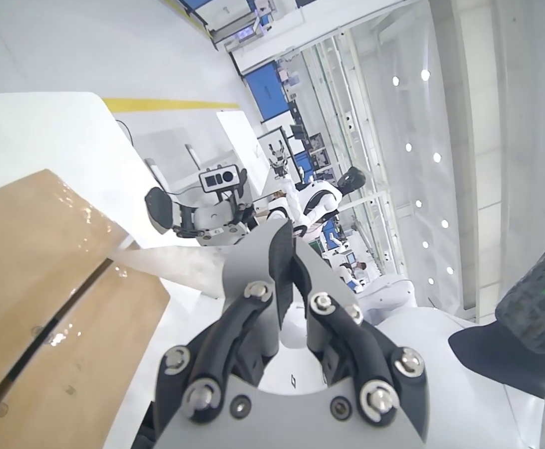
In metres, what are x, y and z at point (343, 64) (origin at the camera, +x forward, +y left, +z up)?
(5.702, -1.680, 3.833)

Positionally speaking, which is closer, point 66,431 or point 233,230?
point 66,431

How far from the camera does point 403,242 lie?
6.559 meters

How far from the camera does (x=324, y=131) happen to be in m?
6.528

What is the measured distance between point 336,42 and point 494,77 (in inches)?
136.30

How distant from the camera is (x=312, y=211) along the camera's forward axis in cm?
189.6

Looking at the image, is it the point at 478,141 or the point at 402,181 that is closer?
the point at 478,141

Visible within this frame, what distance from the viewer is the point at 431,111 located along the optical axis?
480.1cm

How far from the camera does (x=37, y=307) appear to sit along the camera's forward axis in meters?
0.216

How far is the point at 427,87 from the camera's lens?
463.2 centimetres

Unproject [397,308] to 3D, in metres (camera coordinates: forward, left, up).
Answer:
(0.530, -0.294, -0.198)

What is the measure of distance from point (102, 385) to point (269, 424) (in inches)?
11.45

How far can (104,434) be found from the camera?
0.714 feet

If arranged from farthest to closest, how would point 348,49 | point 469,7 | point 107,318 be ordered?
point 348,49 → point 469,7 → point 107,318

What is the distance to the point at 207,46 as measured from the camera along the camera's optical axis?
14.531 feet

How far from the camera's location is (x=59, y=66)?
1.378 meters

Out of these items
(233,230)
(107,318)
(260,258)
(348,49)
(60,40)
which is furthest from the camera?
(348,49)

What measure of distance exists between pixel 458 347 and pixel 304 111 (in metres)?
6.950

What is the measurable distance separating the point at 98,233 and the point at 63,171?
0.282 m

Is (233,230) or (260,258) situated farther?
(233,230)

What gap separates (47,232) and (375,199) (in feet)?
22.543

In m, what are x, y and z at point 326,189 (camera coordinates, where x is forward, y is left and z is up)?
(1.987, -0.456, 0.295)

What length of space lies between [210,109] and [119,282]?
3697 mm
